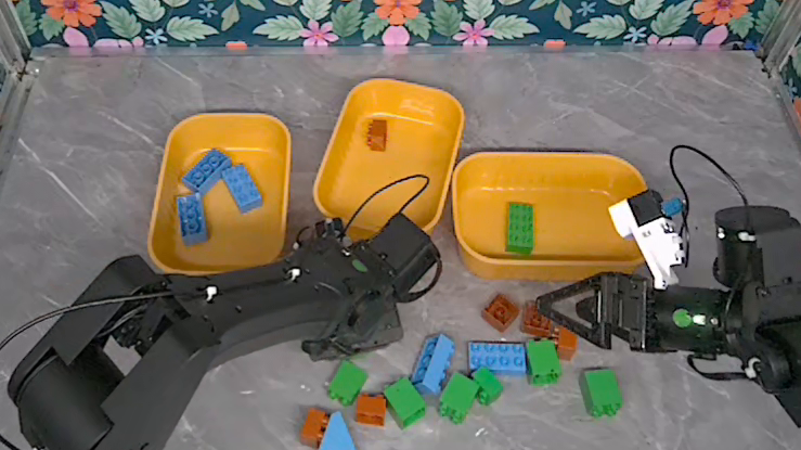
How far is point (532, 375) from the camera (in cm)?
88.7
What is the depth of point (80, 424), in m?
0.481
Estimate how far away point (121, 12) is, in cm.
120.6
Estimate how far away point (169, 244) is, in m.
1.007
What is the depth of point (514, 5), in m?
1.197
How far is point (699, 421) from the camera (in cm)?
87.4
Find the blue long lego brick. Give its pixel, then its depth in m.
(216, 162), 1.064 m
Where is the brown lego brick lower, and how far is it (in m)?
(372, 408), 0.869 m
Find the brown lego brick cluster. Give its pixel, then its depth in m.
(500, 311), 0.938 m
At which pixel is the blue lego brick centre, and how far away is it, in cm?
(434, 351), 89.0 cm
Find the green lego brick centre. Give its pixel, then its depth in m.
(542, 357), 0.895 m
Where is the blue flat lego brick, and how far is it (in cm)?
(505, 355), 90.2 cm
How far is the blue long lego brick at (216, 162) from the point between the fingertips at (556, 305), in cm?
49.4
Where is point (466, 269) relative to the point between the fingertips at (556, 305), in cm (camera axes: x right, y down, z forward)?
-6.2, 0.0, 19.1
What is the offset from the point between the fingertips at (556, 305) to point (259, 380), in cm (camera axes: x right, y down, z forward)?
-30.7, 11.4, 12.6
